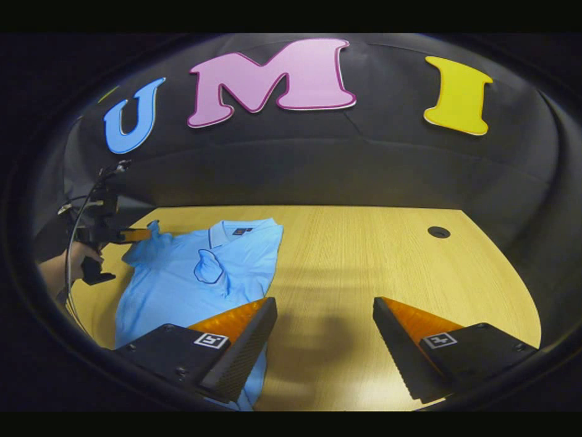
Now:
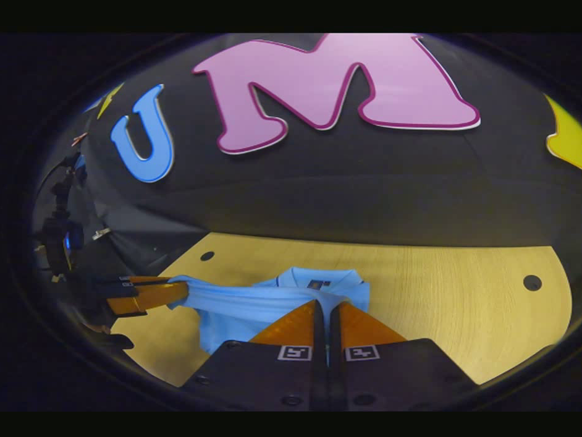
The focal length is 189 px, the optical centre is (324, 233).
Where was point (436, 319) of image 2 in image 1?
[339, 252]
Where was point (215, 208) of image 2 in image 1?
[169, 179]
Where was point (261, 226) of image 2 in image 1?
[201, 193]
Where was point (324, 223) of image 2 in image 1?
[249, 184]
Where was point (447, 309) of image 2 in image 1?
[351, 244]
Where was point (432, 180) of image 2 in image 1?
[326, 143]
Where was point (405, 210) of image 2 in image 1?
[308, 168]
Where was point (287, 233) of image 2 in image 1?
[221, 198]
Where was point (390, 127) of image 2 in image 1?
[294, 109]
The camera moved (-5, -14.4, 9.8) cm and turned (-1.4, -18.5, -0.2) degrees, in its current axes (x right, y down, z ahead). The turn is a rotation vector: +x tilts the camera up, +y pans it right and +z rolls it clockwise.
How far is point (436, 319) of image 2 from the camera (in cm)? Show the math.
Match in image 1: (339, 252)
Lens distortion: too large to triangulate
Depth ≈ 25.4 cm
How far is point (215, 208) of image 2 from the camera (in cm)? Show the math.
Match in image 1: (169, 179)
Lens distortion: too large to triangulate
Depth ≈ 47.3 cm
